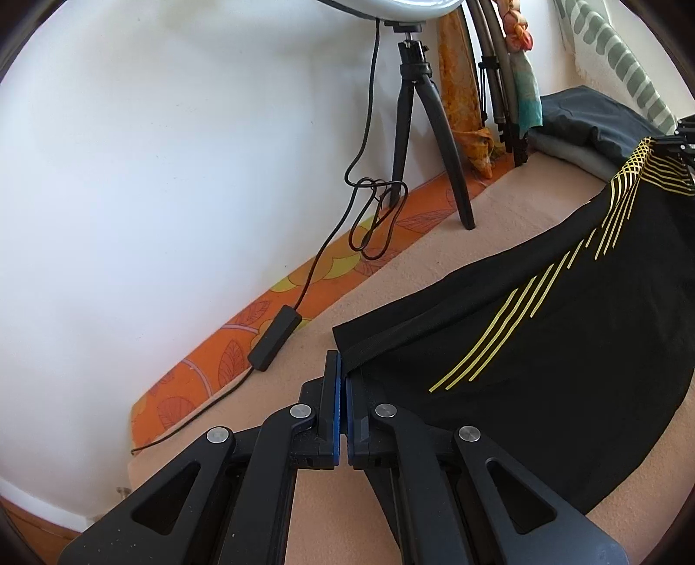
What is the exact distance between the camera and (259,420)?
0.21 m

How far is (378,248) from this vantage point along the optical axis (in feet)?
0.96

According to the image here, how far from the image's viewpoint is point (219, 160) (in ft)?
0.69

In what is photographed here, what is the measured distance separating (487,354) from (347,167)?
23.7 cm

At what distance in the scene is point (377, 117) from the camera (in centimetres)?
25.8

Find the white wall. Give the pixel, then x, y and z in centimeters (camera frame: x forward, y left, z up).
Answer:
(174,152), at (18.2, 15.0, 12.1)

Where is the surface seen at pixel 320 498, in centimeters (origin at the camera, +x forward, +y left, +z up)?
(15.2, 1.6, -15.5)

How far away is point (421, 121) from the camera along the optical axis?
0.919 feet

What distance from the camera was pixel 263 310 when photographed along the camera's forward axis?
303mm

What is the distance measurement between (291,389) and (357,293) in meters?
0.11

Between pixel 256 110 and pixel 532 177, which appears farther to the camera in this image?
pixel 532 177

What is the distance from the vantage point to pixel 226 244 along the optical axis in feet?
0.86

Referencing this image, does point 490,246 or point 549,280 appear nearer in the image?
point 549,280

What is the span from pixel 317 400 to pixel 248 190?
0.22m

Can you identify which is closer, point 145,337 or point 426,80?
point 426,80

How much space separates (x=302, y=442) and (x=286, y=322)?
18.3 centimetres

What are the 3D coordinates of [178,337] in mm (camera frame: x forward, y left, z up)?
(289, 206, -63)

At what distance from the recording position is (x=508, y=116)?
251 millimetres
